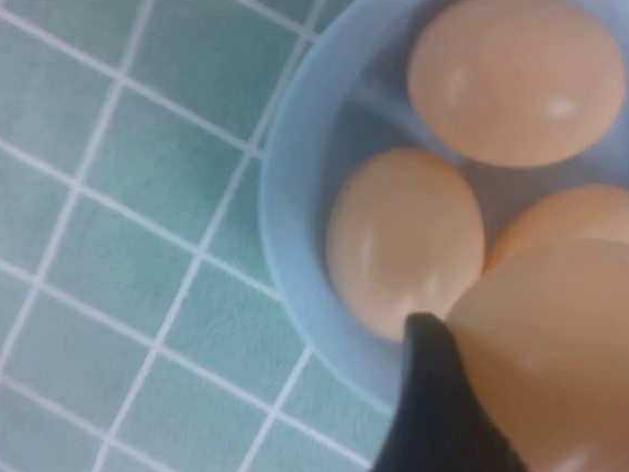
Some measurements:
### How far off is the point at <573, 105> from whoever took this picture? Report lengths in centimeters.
15.8 centimeters or so.

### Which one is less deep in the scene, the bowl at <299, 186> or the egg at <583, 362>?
The egg is closer to the camera.

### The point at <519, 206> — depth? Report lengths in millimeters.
Approximately 200 millimeters.

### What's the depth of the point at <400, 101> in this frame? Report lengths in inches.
Its depth is about 7.8 inches.

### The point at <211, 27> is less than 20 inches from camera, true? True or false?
true

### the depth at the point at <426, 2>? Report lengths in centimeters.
Close to 17.4 centimeters.

